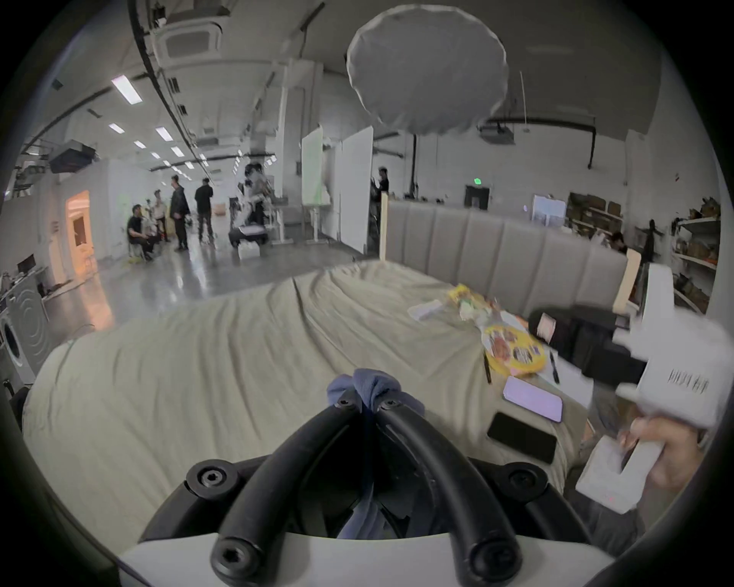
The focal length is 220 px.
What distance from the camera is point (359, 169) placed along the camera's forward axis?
2593mm

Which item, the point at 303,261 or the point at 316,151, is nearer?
the point at 303,261

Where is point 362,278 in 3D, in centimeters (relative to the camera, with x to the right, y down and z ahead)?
(-1.8, -7.4, 95.9)

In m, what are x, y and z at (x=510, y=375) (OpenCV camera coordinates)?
(0.346, 0.196, 0.429)

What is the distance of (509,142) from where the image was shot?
426.3 cm

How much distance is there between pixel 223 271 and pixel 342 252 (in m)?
1.744

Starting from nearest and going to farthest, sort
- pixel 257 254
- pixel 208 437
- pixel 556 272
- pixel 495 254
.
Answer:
pixel 208 437 → pixel 556 272 → pixel 495 254 → pixel 257 254

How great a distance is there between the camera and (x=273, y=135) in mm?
5065

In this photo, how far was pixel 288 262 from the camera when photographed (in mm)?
2785

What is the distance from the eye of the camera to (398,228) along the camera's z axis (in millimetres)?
1078

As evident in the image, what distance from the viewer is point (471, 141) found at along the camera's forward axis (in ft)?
17.565

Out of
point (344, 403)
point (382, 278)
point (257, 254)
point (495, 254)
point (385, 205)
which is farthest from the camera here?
point (257, 254)

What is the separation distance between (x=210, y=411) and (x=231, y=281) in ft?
7.478

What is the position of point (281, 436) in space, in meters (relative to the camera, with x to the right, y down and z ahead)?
(-0.145, 0.240, 0.300)

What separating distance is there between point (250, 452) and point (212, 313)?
53.9 cm

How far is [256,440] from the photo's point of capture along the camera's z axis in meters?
0.284

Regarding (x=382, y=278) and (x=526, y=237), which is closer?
(x=526, y=237)

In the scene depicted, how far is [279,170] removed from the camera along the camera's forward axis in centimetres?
476.4

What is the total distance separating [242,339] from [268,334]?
0.249 ft

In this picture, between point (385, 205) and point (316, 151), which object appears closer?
point (385, 205)

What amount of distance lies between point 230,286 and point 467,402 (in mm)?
2419

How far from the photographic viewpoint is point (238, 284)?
212.3 cm

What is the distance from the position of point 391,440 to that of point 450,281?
0.915 metres
